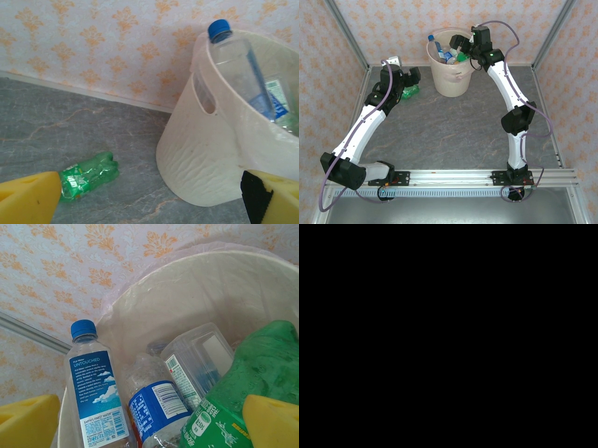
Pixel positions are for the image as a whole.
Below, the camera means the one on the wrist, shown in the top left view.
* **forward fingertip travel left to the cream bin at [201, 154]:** 16 cm
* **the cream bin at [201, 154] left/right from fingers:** 8 cm to the right
